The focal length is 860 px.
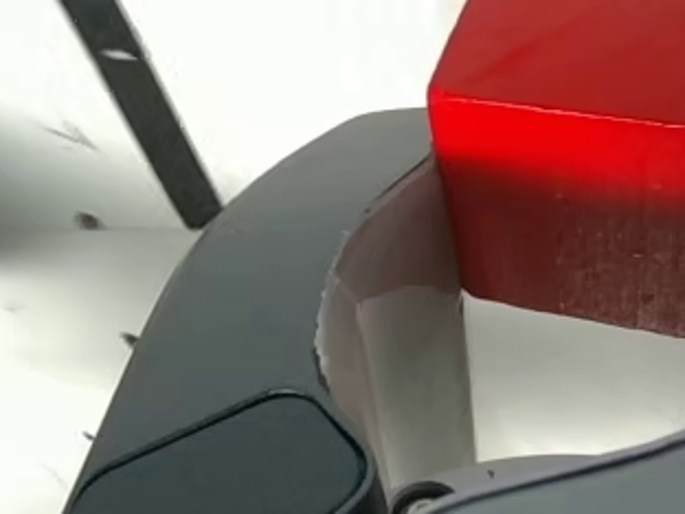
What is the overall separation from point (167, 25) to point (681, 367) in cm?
18.9

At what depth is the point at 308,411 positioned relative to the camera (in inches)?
2.96

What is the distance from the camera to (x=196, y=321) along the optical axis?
87mm

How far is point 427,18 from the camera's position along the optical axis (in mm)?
210

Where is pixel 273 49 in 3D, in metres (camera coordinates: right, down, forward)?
(-0.018, -0.056, 0.234)

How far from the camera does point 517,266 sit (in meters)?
0.110

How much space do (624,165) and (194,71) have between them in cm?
17.8

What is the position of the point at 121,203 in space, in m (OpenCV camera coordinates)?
(-0.074, -0.019, 0.303)

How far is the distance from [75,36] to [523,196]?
0.191m

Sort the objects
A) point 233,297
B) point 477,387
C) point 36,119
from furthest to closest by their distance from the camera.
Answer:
point 477,387
point 36,119
point 233,297

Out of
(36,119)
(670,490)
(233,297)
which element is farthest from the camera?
(36,119)

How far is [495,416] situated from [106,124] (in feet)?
0.560

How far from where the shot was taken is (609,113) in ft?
0.293

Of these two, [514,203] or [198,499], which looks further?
[514,203]

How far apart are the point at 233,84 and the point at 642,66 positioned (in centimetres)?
17.1

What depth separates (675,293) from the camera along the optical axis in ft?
0.337

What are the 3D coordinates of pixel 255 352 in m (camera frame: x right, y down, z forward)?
(-0.008, 0.009, 0.082)

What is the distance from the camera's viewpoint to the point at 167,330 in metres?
0.088

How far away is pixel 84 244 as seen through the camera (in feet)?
1.075

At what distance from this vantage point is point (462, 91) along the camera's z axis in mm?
96

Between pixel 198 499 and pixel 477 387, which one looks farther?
pixel 477 387

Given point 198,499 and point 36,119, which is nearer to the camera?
point 198,499

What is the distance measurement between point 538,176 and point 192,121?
181 millimetres
